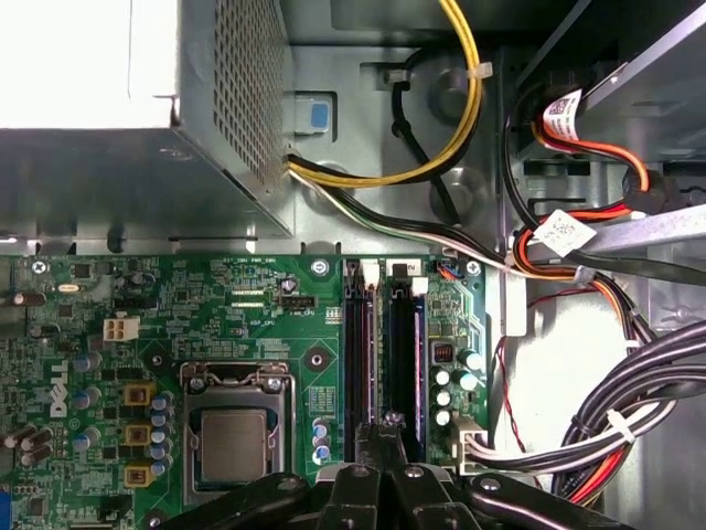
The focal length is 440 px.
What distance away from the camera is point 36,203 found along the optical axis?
12.8 cm

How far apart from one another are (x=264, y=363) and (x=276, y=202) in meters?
0.078

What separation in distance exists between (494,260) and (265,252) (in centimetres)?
10.7

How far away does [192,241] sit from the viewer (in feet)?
0.697

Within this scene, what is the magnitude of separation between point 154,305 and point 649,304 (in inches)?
8.28

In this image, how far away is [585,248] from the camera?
0.140 metres

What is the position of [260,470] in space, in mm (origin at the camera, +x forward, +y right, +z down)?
(198, -41, 91)

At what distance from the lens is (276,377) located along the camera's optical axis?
20.2cm

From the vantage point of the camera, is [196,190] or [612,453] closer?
[196,190]

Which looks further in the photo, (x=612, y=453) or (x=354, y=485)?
(x=612, y=453)

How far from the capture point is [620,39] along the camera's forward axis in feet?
0.438

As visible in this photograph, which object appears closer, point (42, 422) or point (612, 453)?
point (612, 453)

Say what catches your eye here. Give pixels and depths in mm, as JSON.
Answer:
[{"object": "processor socket", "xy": [234, 443], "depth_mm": 198}]

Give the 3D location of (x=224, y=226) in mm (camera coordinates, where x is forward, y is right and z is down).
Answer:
(176, -51, -18)

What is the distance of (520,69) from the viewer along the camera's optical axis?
8.55 inches

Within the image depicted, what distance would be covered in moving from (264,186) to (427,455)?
13.4 cm

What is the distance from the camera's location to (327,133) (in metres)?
0.222

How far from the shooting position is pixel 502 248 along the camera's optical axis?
0.712ft
